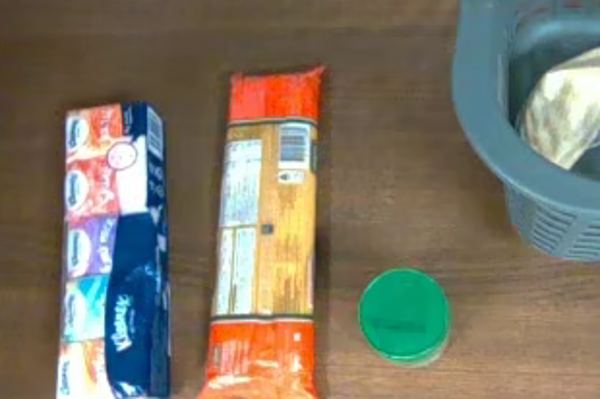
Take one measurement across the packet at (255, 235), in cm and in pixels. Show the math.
Physical size: about 8.3 cm
Edge pixels: (220, 235), (315, 237)
Apparent size = sqrt((315 - 220)^2 + (237 - 235)^2) = 95 px
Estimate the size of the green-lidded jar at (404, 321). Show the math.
Physical size: about 6.7 cm
Edge pixels: (404, 270), (404, 365)
Apparent size = 365 - 270 = 95 px
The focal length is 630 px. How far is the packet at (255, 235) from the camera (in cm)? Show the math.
Depth = focal length * physical size / apparent size = 630 * 8.3 / 95 = 55.0 cm
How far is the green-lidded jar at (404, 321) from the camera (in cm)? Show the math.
Depth = focal length * physical size / apparent size = 630 * 6.7 / 95 = 44.4 cm
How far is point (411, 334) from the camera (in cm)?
44.7
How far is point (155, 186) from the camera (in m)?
0.563
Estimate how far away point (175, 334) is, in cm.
54.9
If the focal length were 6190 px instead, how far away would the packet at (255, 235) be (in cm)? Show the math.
Depth = focal length * physical size / apparent size = 6190 * 8.3 / 95 = 540.8 cm
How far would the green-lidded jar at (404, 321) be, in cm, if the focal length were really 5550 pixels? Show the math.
Depth = focal length * physical size / apparent size = 5550 * 6.7 / 95 = 391.4 cm
